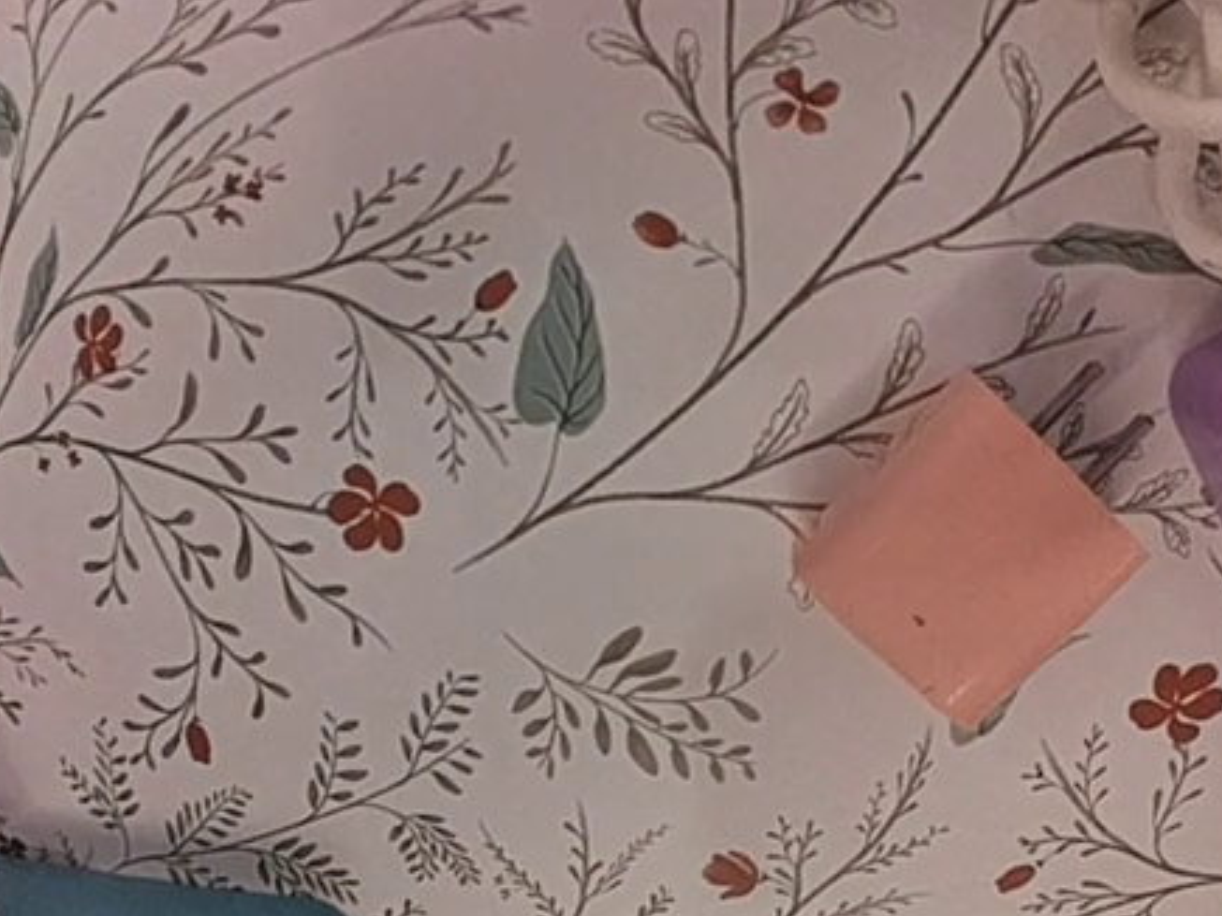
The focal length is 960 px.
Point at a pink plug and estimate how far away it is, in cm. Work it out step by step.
Location: (970, 552)
Opposite edges: (872, 649), (1060, 460)
Size in pixels = sqrt((1060 - 872)^2 + (649 - 460)^2) = 267 px
Real size ≈ 4.0 cm
Depth = focal length * real size / size in pixels = 960 * 4.0 / 267 = 14.4 cm
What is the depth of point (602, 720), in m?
0.18
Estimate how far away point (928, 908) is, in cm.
19.2
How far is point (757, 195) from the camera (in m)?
0.15
